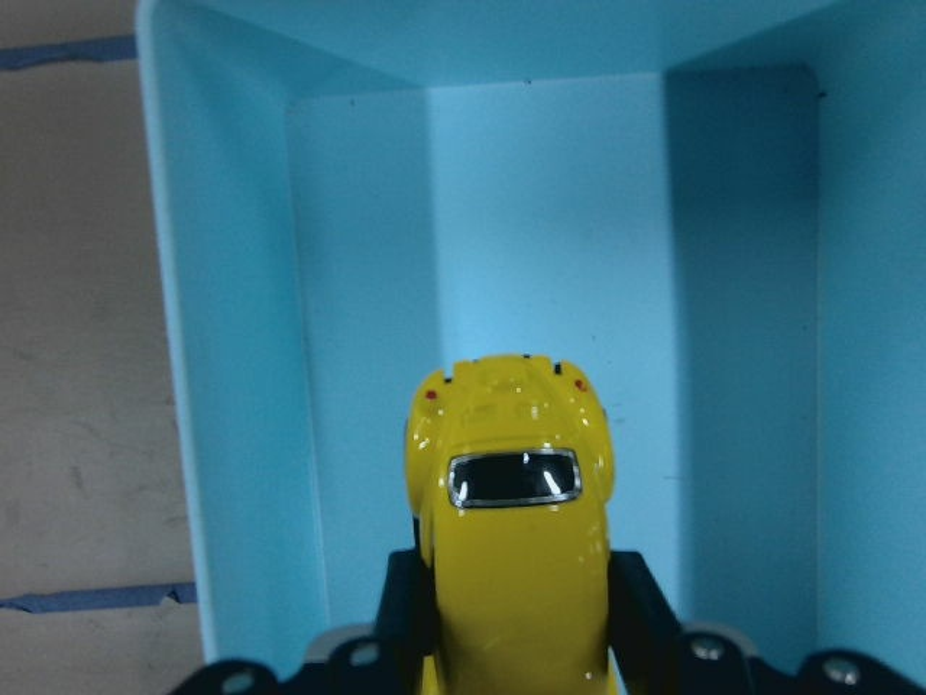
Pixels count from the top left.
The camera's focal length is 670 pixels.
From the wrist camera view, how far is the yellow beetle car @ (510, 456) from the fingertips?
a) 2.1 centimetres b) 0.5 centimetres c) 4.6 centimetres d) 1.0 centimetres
c)
